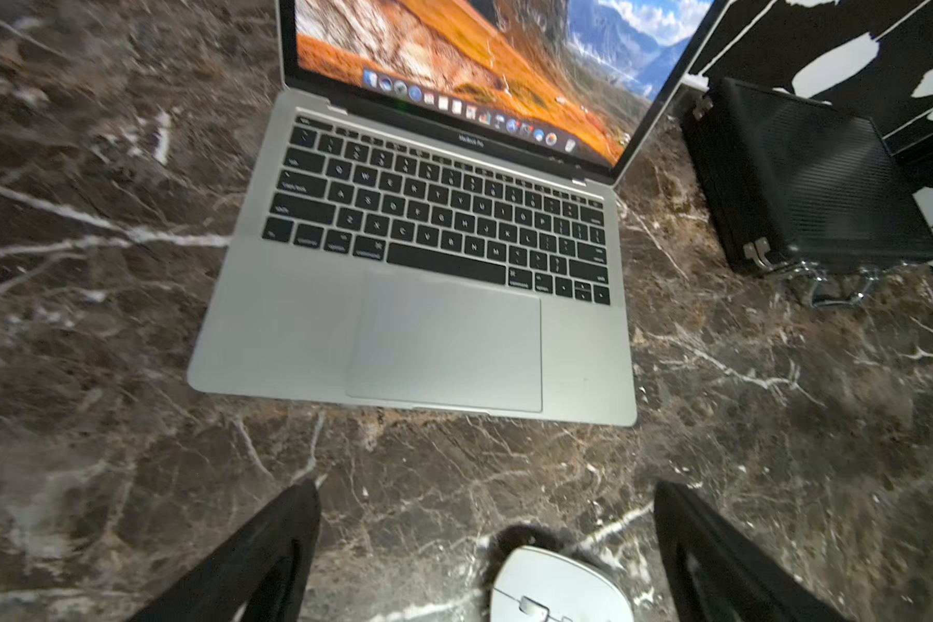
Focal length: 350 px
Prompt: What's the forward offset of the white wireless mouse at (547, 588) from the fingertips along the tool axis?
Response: 52 mm.

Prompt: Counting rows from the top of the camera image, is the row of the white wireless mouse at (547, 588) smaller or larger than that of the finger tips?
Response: Larger.

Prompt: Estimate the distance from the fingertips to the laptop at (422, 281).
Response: 180 mm.

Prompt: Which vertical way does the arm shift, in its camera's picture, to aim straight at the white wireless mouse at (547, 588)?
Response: Down.

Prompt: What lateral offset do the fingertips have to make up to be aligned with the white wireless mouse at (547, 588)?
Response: Right 37 mm.

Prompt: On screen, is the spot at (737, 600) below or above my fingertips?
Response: Below.

